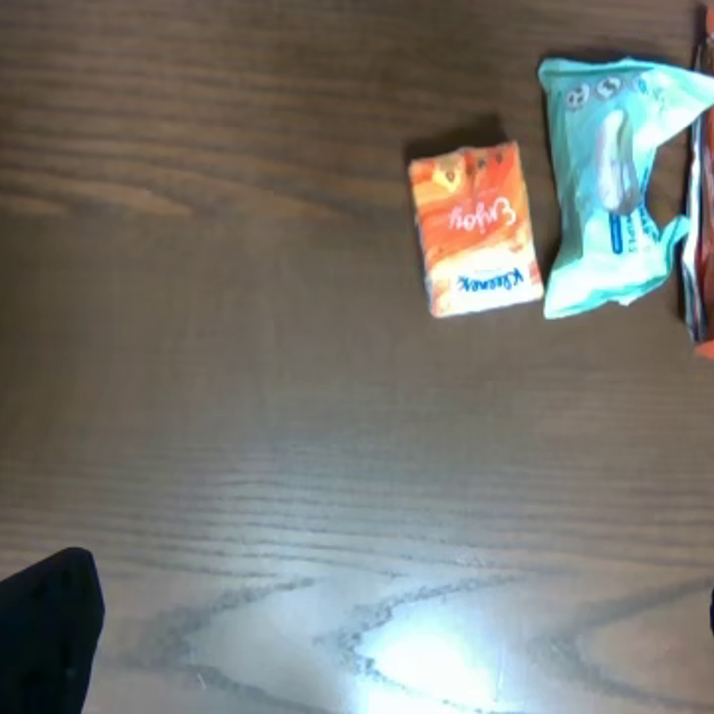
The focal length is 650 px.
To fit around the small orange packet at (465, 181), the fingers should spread two inches.
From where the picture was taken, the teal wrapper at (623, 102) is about eleven inches away.
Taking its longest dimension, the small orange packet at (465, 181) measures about three inches.
